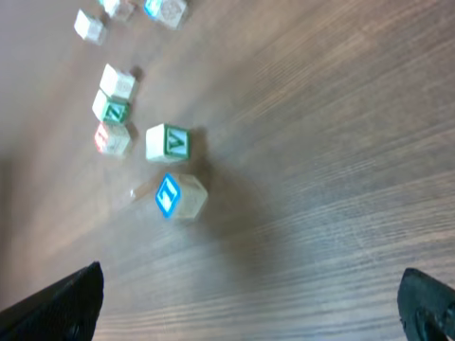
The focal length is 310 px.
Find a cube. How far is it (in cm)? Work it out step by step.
Position in the image: (169, 142)
Edges: (146, 143), (189, 143)
Span in the image = 189 - 146 = 43 px
Physical span ≈ 4.1 cm
Distance = focal length · physical span / span in the image = 310 · 4.1 / 43 = 29.6 cm
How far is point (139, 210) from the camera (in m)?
0.35
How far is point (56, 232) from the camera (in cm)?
53.5
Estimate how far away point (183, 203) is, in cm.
26.2
